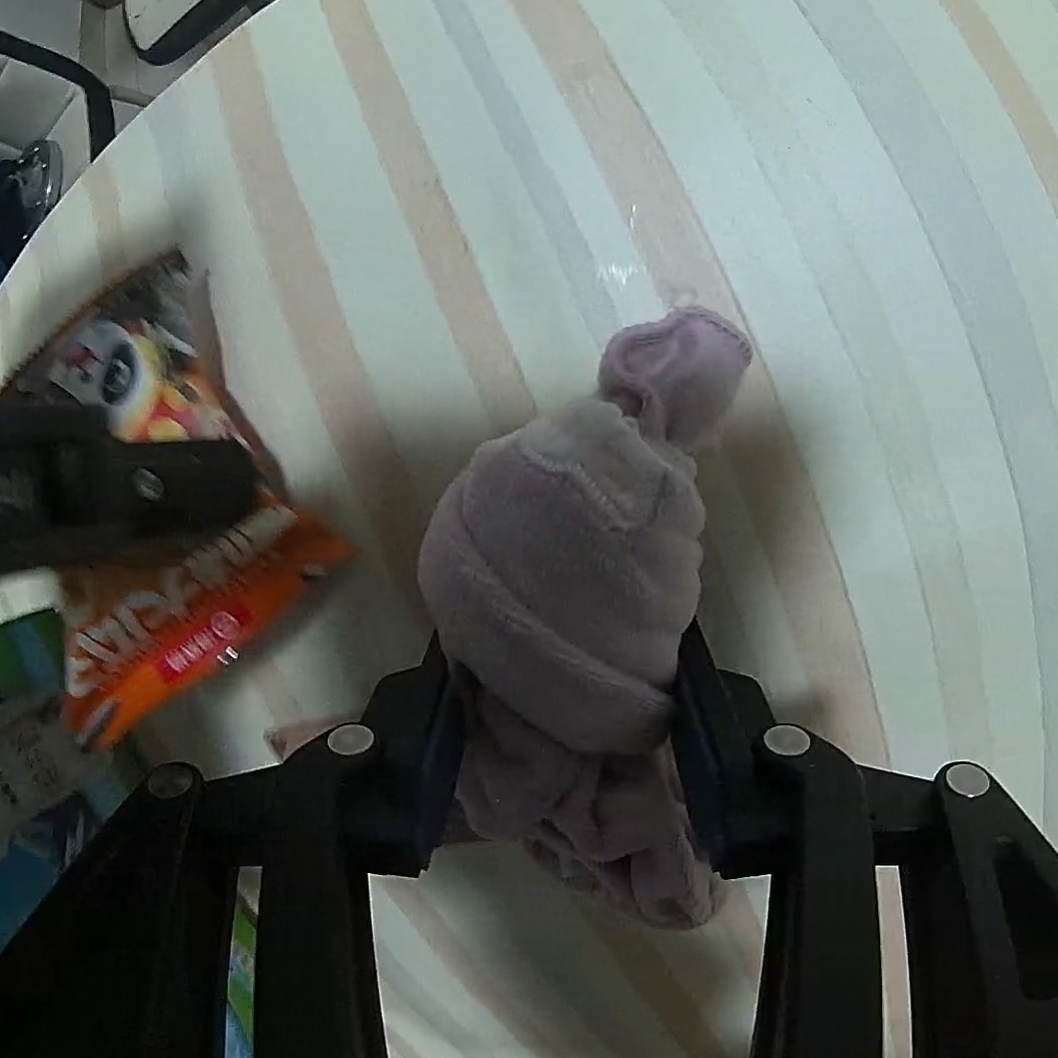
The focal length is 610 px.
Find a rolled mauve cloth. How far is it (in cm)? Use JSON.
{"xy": [571, 546], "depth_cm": 8.8}
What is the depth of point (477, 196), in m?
0.114
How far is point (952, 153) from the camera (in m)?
0.094
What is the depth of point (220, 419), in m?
0.121
